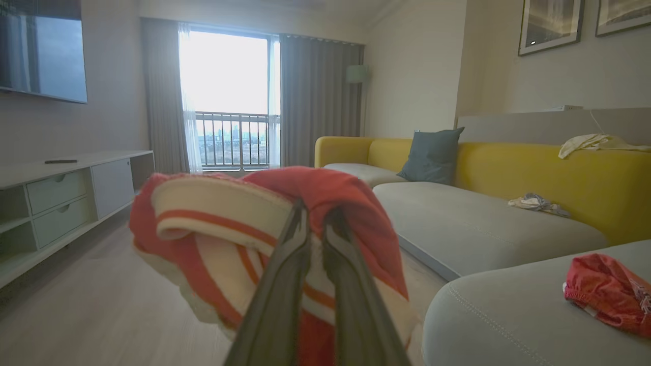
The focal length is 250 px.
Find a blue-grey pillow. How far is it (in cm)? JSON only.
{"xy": [429, 154], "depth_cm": 184.1}
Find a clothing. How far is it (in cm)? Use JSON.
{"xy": [331, 192], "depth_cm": 9.6}
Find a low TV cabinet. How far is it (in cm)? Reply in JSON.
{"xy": [65, 192], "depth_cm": 113.4}
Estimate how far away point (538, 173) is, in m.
1.258
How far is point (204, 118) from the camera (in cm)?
321.7
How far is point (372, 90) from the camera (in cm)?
352.1
